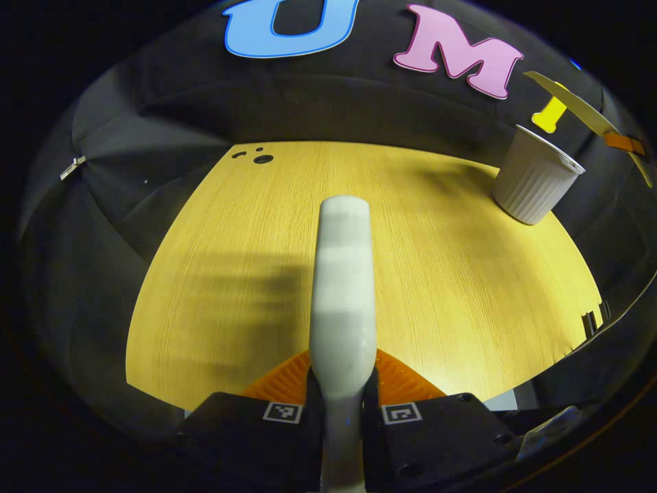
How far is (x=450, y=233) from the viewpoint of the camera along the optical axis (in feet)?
1.208

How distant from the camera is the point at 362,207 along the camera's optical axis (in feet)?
0.483

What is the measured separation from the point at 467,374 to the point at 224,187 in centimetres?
59.5

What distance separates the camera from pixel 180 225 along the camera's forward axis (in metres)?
0.363

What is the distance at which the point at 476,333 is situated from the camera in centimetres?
23.9

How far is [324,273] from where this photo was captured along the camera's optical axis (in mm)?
121

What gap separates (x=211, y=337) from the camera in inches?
9.17

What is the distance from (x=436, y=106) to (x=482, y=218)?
37.0 centimetres

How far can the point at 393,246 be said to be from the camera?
346 millimetres

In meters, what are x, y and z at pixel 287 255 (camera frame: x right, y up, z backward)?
(-0.062, -0.016, -0.327)

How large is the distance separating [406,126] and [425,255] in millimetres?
458

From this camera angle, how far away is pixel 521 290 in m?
0.279

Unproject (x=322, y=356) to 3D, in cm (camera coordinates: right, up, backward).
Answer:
(-0.4, -6.4, -9.9)

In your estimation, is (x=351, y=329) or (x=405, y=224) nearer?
(x=351, y=329)

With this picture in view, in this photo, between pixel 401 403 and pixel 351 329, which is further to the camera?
pixel 351 329

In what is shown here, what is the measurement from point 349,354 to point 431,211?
0.395 meters

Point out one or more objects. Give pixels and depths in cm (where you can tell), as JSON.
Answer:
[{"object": "garbage bin", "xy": [535, 181]}, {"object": "broom", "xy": [343, 287], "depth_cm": 11.5}, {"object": "desktop", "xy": [449, 274], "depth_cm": 30.8}]
